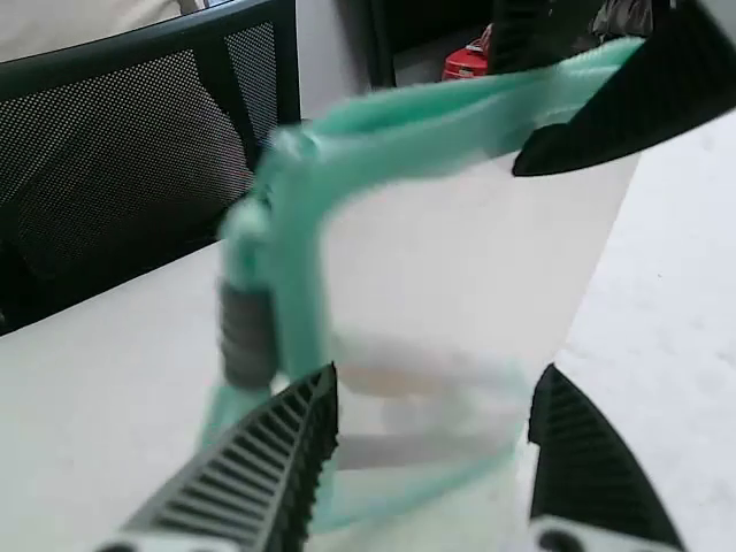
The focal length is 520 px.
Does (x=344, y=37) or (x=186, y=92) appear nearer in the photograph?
(x=186, y=92)

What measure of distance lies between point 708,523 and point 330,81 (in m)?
2.380

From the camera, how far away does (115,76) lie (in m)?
0.514

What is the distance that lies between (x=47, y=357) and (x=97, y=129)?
24.4 centimetres

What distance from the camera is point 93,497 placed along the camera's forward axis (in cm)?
32.1

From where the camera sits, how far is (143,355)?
41.2 cm

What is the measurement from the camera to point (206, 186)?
26.54 inches

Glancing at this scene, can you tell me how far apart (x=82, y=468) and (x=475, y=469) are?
0.827ft

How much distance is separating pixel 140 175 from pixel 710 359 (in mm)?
580

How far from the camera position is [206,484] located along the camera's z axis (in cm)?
9.0

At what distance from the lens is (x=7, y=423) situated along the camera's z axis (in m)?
0.385

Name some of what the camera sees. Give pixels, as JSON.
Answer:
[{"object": "black mesh chair", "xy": [127, 150]}, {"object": "pouch", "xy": [460, 276]}]

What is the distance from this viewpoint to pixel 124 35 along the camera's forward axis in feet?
1.651

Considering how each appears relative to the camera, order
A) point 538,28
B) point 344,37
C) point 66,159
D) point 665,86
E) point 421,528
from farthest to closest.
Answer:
point 344,37
point 66,159
point 421,528
point 538,28
point 665,86

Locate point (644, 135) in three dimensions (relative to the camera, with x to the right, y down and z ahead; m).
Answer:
(0.053, -0.028, 0.100)

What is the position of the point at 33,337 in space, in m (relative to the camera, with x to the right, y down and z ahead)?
(-0.294, 0.052, 0.459)

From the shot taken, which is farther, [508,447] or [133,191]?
[133,191]

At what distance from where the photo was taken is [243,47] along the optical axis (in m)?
0.587
